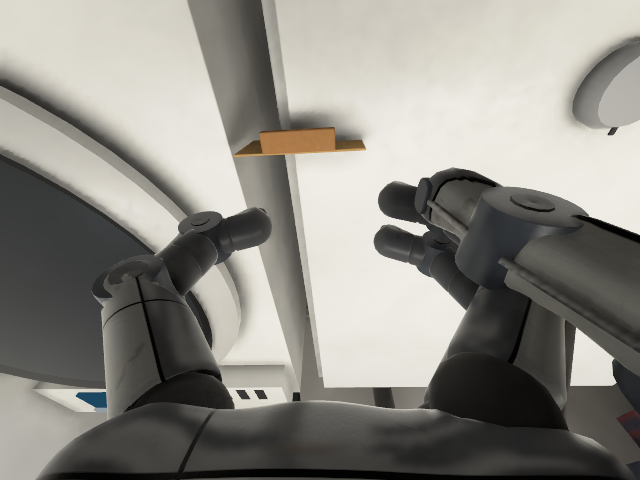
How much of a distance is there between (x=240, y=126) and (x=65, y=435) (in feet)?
3.58

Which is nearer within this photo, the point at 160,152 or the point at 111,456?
the point at 111,456

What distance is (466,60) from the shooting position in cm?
25.4

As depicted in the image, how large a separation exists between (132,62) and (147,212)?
6.50 inches

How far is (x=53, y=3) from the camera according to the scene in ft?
0.74

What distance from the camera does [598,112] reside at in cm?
25.7

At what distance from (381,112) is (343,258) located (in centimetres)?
23.9

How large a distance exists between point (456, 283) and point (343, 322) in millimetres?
496

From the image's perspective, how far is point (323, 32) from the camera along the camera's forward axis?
0.793 feet

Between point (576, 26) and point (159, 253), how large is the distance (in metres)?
0.41

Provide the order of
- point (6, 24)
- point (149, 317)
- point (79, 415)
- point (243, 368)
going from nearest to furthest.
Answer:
1. point (149, 317)
2. point (6, 24)
3. point (243, 368)
4. point (79, 415)

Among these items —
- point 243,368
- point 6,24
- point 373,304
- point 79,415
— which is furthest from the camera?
point 79,415

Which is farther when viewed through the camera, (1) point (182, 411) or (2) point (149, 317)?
(2) point (149, 317)

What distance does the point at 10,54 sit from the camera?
0.25 metres

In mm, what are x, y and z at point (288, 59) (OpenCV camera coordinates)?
(-34, -195, 256)

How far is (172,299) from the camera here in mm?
70

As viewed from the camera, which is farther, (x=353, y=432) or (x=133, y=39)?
(x=133, y=39)

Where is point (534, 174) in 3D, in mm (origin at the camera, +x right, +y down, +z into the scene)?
(298, -91, 329)

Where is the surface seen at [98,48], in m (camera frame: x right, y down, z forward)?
(-0.229, -0.198, 0.245)

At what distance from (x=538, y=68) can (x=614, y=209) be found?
0.897 feet

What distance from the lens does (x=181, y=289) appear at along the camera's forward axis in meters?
0.09

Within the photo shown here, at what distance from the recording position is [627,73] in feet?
0.77

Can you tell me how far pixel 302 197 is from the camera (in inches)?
14.06
